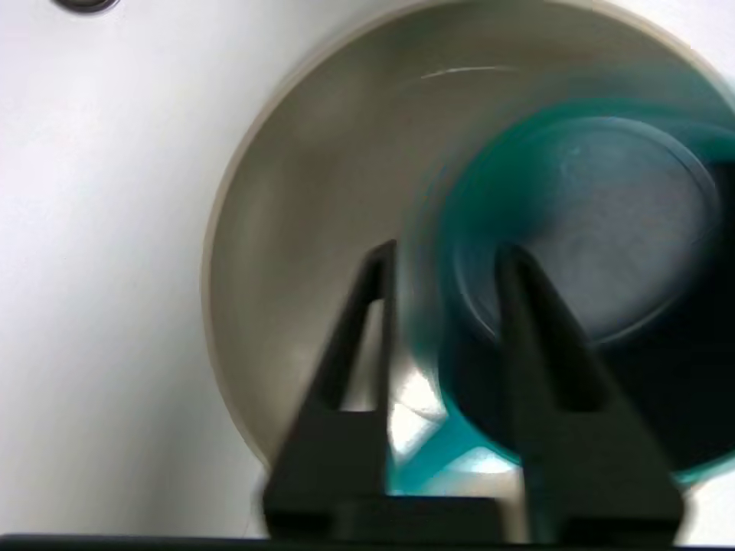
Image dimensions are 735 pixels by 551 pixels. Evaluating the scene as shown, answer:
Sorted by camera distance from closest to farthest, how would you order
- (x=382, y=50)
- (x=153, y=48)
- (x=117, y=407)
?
(x=382, y=50) < (x=153, y=48) < (x=117, y=407)

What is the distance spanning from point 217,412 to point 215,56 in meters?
0.151

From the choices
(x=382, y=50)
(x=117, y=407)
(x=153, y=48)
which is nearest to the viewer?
(x=382, y=50)

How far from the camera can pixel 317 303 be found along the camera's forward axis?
0.692 ft

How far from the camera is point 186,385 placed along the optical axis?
224mm

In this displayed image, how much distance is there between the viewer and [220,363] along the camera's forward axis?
193mm

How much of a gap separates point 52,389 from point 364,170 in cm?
16.8

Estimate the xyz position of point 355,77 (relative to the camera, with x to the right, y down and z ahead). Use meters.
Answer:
(-0.004, -0.072, 0.183)

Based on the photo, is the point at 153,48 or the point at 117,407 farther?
the point at 117,407

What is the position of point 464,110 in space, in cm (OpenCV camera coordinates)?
(3.8, -6.5, 19.5)

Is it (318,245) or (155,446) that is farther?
(155,446)

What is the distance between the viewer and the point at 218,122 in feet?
0.684

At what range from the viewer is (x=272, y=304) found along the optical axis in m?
0.207

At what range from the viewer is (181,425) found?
0.744 feet

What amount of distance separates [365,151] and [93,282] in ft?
0.422

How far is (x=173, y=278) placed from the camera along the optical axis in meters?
0.218

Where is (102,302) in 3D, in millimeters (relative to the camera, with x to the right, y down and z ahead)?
(-113, 12, 221)

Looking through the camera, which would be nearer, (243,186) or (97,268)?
(243,186)

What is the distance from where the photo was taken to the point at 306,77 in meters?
0.175

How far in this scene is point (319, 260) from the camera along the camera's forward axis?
0.208m

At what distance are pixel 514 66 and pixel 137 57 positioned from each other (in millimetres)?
150

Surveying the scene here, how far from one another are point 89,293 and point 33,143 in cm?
6.5

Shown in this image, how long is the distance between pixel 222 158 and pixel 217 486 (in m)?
0.146
